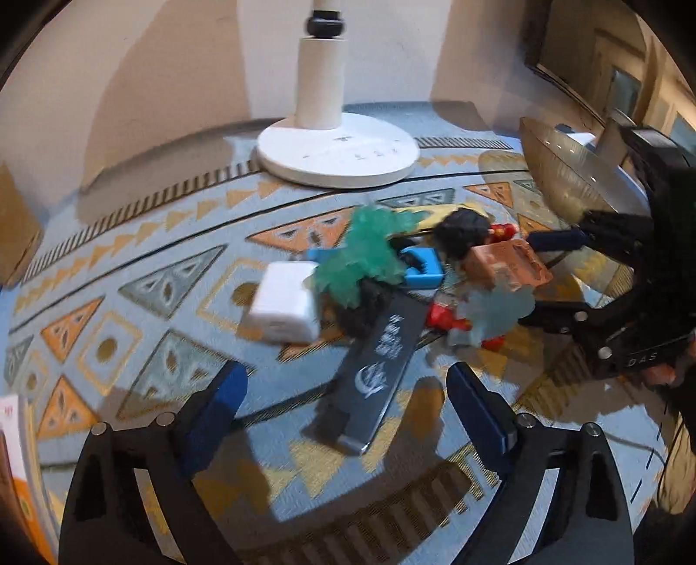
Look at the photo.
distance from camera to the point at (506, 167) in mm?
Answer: Around 280 millimetres.
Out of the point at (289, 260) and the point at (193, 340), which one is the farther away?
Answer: The point at (289, 260).
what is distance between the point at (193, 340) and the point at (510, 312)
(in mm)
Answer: Around 163 millimetres.
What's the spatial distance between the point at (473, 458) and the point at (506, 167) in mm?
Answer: Around 339 millimetres.
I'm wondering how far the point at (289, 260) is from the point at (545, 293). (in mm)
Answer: Around 186 millimetres.
